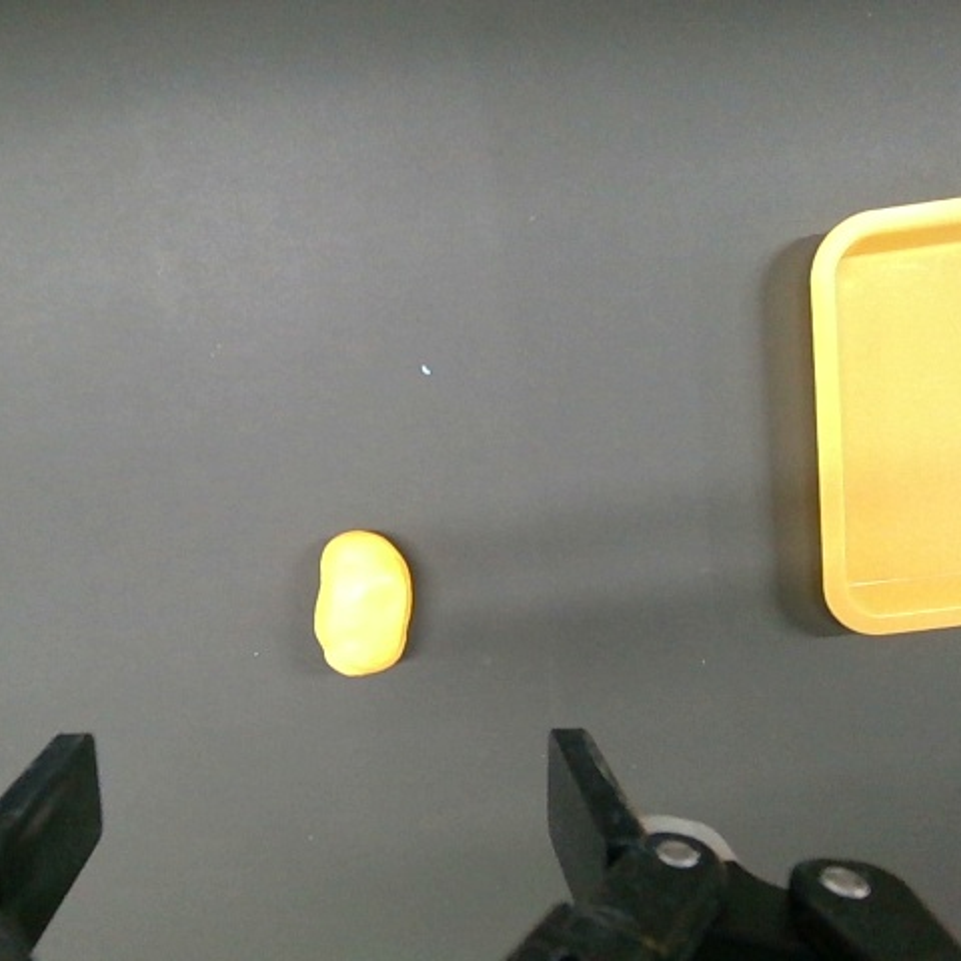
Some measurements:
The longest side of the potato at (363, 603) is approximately 94mm.
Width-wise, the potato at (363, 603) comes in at 62mm.
